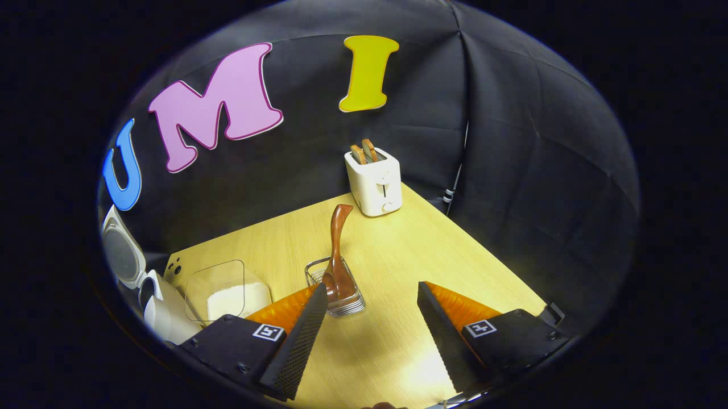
> How far away does the wooden spoon near (336, 250) sit from the point where this was shot?
11.5 inches
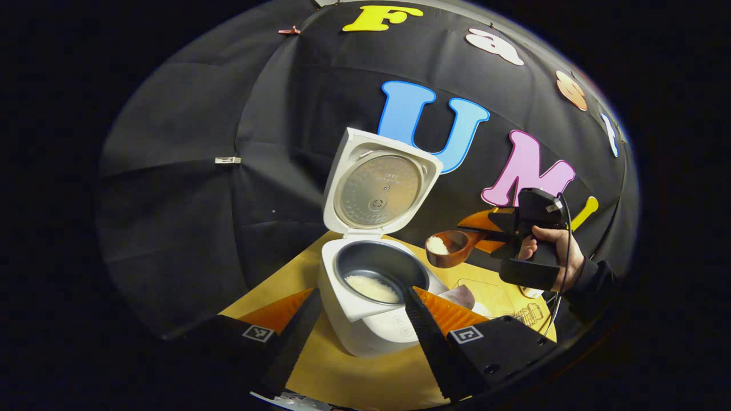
> How far away does the surface at (227, 293) sit from the point where this was shot?
22.5 inches
